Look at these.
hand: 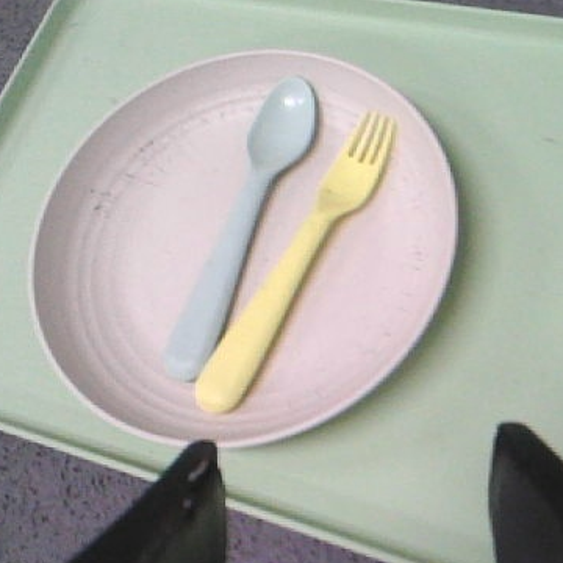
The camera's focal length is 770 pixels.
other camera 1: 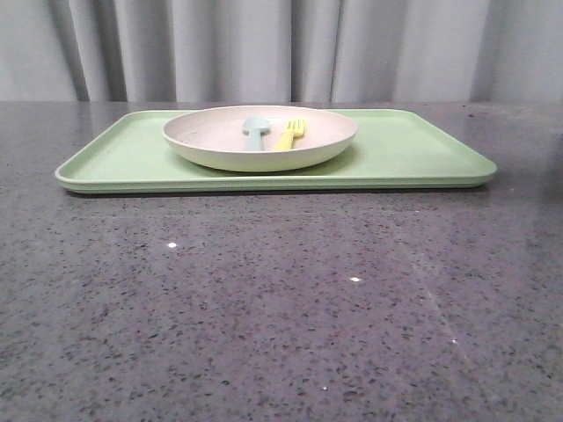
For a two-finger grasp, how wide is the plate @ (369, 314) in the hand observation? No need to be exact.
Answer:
about 19 cm
